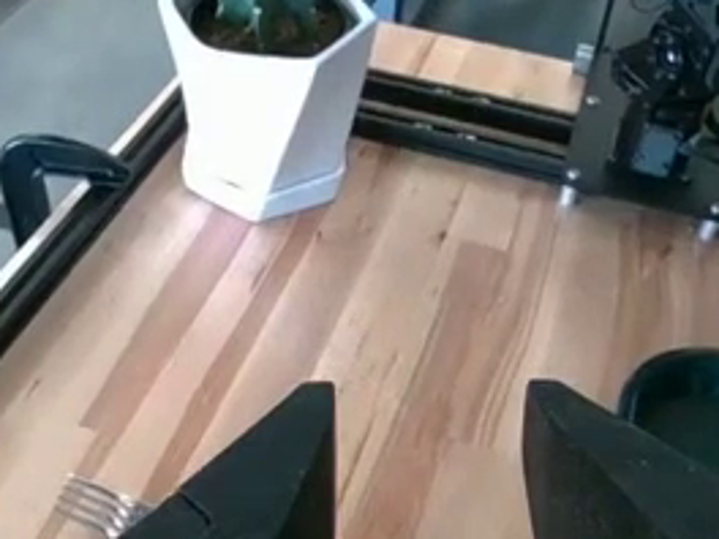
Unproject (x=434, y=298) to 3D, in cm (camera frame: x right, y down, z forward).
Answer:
(5.1, 2.0, 60.6)

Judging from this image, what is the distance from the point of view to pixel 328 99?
1.962ft

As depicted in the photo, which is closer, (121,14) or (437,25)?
(437,25)

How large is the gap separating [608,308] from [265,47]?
0.293m

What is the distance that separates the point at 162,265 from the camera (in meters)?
0.613

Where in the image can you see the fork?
[104, 507]

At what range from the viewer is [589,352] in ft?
1.899

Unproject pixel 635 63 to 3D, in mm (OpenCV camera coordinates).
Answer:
(198, -148, 632)

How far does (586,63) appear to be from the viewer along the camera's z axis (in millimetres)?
793

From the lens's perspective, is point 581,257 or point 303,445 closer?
point 303,445

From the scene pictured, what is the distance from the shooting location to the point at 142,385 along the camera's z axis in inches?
21.23

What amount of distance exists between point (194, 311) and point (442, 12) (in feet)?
6.526

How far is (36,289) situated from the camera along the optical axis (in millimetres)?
580

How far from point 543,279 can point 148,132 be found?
328 mm

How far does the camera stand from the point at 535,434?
0.101m

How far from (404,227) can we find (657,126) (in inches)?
7.90

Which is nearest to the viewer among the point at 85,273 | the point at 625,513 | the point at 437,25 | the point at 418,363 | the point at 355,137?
the point at 625,513

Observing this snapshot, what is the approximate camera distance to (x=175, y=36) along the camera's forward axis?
22.79 inches
